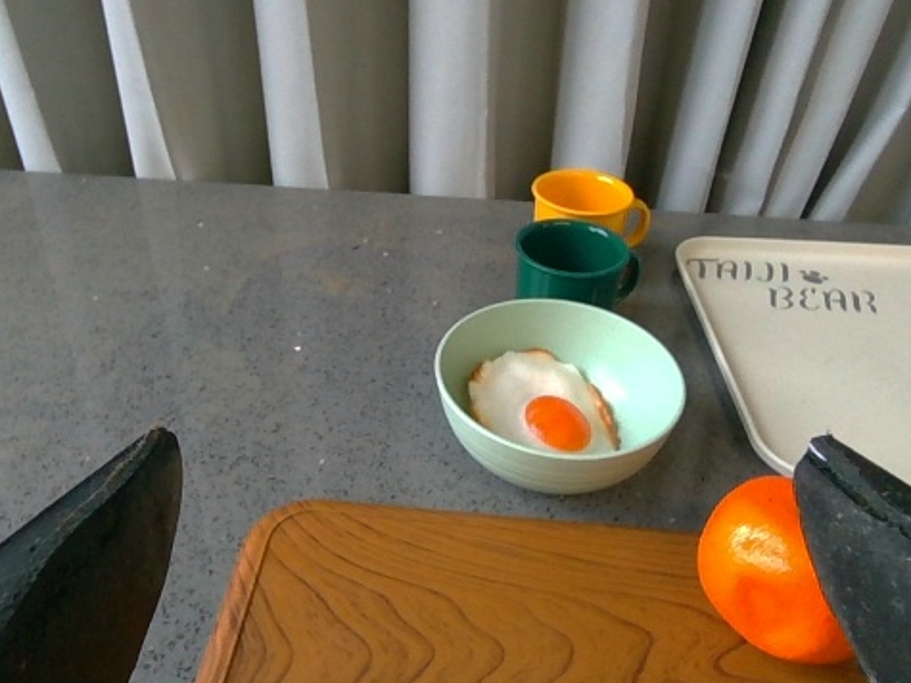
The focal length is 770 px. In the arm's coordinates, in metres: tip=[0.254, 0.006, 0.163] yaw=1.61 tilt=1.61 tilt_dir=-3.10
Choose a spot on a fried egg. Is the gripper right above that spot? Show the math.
Fried egg: pixel (532, 398)
Going straight down, the gripper lands: below the picture
Gap right in the picture ≈ 0.062 m
Gap up in the picture ≈ 0.265 m
Picture right, in the arm's axes = (cos(yaw), sin(yaw)) = (cos(1.61), sin(1.61)) = (-0.039, 0.999)
Picture up, in the arm's axes = (-sin(yaw), cos(yaw)) = (-0.999, -0.039)
Move = gap right × picture right + gap up × picture up = 0.062 × (-0.039, 0.999) + 0.265 × (-0.999, -0.039) = (-0.267, 0.052) m
New position = tip + move = (0.254, 0.006) + (-0.267, 0.052) = (-0.013, 0.058) m
Distance to move = √((-0.267)² + 0.052²) = 0.272 m
Lined up (within 0.02 m)? 0.272 ≥ 0.02, so no
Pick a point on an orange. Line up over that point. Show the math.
Orange: pixel (752, 561)
Going straight down, the gripper lands: below the picture
Gap right in the picture ≈ 0.125 m
Gap up in the picture ≈ 0.129 m
Picture right, in the arm's axes = (cos(yaw), sin(yaw)) = (cos(1.61), sin(1.61)) = (-0.039, 0.999)
Picture up, in the arm's axes = (-sin(yaw), cos(yaw)) = (-0.999, -0.039)
Move = gap right × picture right + gap up × picture up = 0.125 × (-0.039, 0.999) + 0.129 × (-0.999, -0.039) = (-0.134, 0.120) m
New position = tip + move = (0.254, 0.006) + (-0.134, 0.120) = (0.120, 0.126) m
Distance to move = √((-0.134)² + 0.120²) = 0.180 m
Lined up before moving (within 0.02 m)? 0.180 ≥ 0.02, so no
